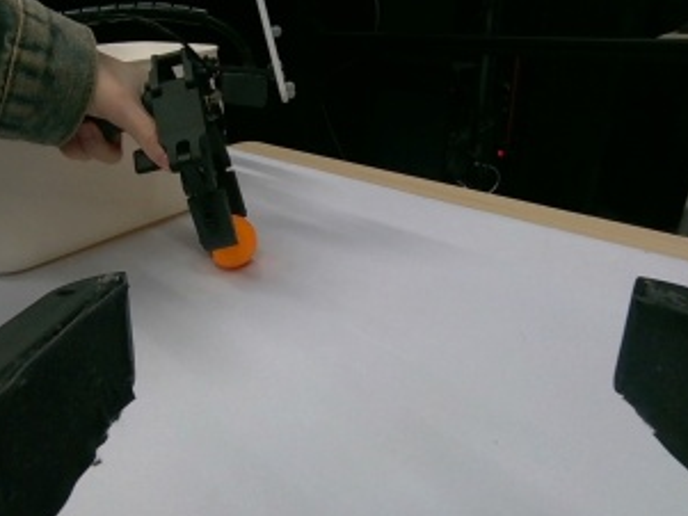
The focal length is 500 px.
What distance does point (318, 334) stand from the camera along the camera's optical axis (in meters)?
0.311

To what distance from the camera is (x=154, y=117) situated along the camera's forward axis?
326mm

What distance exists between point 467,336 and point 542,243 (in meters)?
0.153

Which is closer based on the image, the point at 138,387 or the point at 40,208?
the point at 138,387

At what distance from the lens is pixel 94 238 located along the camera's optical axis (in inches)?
16.59

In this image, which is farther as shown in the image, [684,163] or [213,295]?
[684,163]

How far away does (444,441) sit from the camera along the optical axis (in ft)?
0.773

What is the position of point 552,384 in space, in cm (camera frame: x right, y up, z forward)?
(11.0, -6.7, 26.9)

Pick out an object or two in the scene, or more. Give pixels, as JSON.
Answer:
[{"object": "ball", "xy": [243, 247]}]

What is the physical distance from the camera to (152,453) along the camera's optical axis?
23.0cm

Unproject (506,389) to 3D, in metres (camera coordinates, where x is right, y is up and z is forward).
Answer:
(0.085, -0.069, 0.266)

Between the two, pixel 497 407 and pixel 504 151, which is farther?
pixel 504 151

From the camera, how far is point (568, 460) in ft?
0.742

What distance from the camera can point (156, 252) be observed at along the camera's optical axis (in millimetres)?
418

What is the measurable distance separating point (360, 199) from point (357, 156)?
1.119 meters

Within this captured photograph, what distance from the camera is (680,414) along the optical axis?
0.276 feet

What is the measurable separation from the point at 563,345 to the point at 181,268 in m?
0.277

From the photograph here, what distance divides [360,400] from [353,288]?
113 mm
